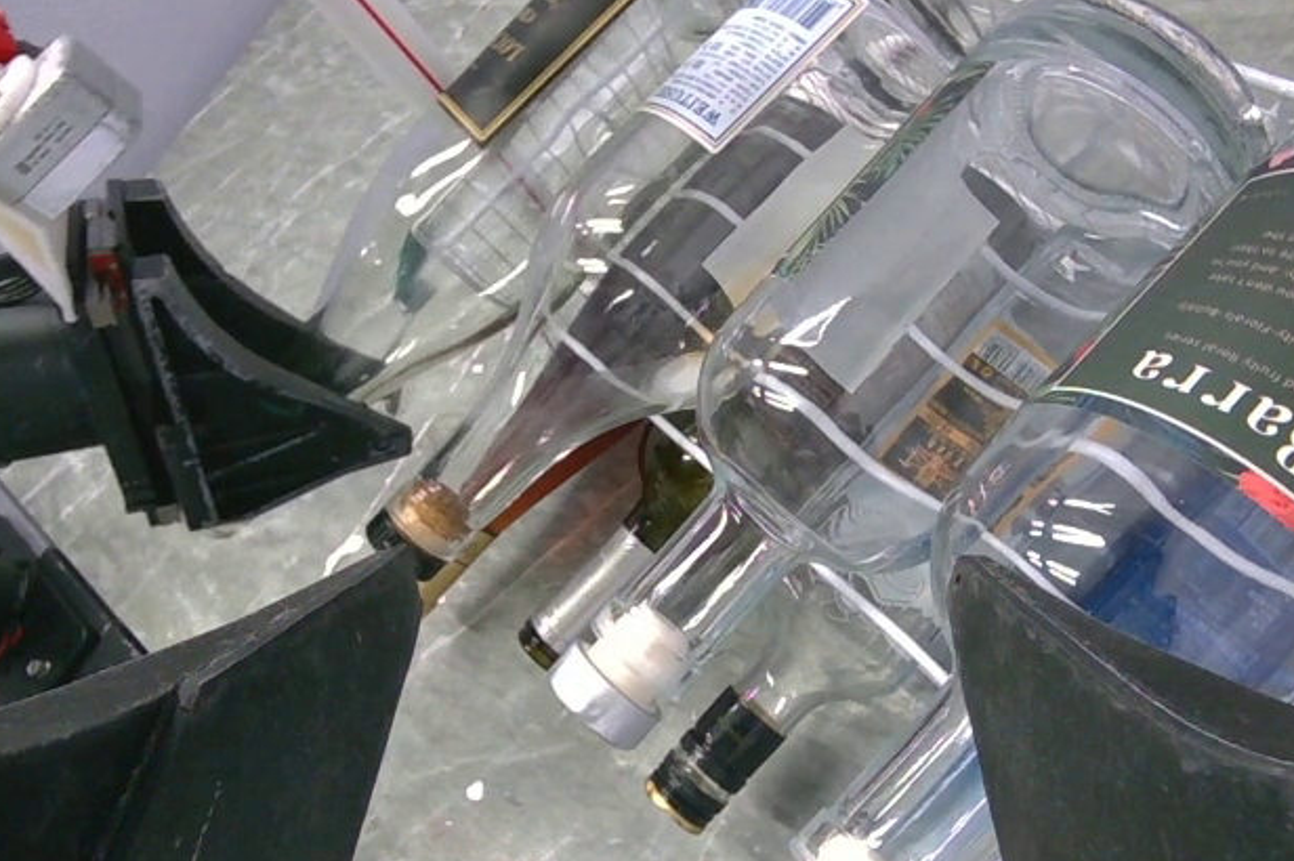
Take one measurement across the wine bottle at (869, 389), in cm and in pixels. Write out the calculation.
Real size ~ 24.1 cm
Endpoints: (589, 725), (1177, 21)
Apparent size = sqrt((1177 - 589)**2 + (725 - 21)**2) = 917 px
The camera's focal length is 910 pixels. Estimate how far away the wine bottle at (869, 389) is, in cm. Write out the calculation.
Depth = focal length * real size / apparent size = 910 * 24.1 / 917 = 23.9 cm
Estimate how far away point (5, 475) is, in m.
0.719
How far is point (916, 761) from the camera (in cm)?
19.8
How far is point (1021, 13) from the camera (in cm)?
25.0
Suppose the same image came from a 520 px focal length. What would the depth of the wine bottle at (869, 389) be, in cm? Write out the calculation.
Depth = focal length * real size / apparent size = 520 * 24.1 / 917 = 13.7 cm
